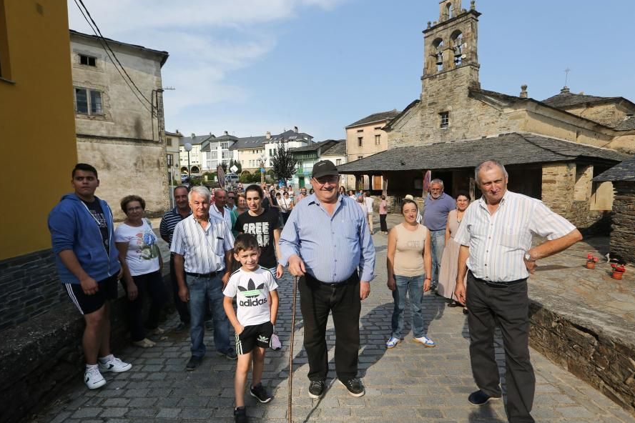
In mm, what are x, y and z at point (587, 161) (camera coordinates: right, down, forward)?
(11362, -2076, 14657)

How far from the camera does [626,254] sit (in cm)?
916

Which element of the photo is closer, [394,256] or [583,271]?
[394,256]

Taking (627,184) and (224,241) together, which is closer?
(224,241)

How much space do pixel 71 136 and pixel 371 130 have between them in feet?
125

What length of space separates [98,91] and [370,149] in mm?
30548

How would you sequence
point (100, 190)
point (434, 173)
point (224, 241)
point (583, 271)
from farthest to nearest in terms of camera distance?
point (434, 173) > point (100, 190) > point (583, 271) > point (224, 241)

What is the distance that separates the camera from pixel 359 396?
3.22 m

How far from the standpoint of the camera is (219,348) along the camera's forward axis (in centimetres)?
394

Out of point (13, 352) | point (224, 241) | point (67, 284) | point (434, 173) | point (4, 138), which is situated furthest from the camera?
point (434, 173)

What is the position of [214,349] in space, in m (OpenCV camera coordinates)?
(-1.27, 1.70, 4.20)

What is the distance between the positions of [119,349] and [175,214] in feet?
6.41

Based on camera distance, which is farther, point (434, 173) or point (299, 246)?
point (434, 173)

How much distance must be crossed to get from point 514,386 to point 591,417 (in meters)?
0.85

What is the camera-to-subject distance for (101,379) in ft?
11.1

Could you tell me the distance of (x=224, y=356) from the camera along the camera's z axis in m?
4.00

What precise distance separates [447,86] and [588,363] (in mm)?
20293

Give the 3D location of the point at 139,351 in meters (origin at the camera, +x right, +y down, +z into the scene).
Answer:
(-2.18, 1.72, 4.18)

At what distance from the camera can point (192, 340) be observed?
148 inches

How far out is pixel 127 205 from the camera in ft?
14.2

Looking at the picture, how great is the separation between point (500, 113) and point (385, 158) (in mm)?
6904

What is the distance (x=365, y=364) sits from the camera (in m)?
3.87

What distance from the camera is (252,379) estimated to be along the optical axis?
140 inches
